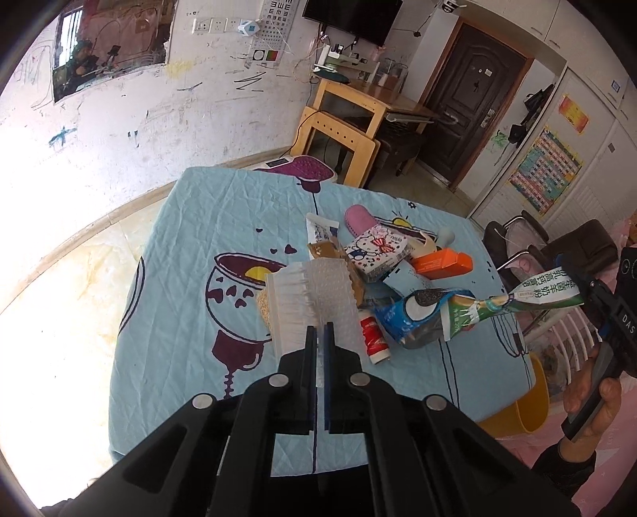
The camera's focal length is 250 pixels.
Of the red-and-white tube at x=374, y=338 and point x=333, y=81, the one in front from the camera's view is the red-and-white tube at x=374, y=338.
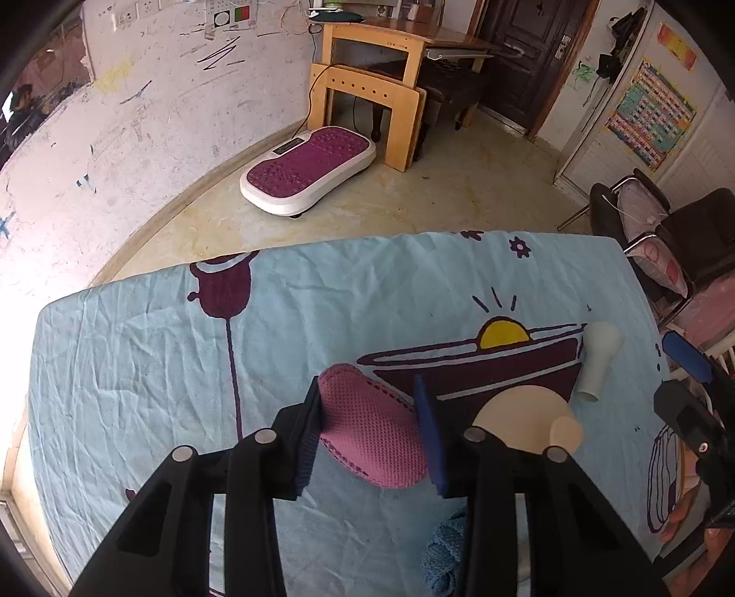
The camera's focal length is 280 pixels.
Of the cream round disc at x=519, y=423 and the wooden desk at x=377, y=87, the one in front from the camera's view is the cream round disc.
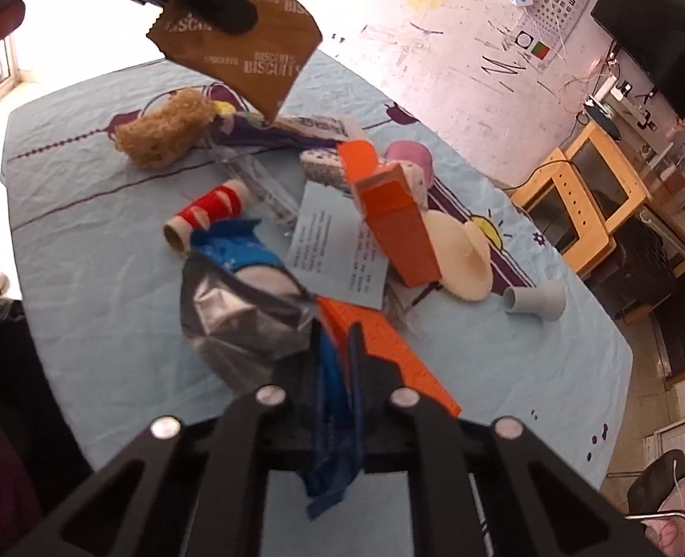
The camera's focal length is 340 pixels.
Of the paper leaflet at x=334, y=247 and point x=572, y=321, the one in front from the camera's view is the paper leaflet at x=334, y=247.
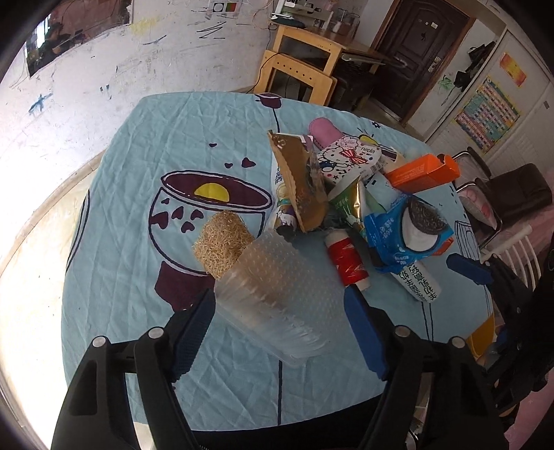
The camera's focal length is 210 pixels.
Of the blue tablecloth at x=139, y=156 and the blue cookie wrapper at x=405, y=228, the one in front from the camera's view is the blue cookie wrapper.
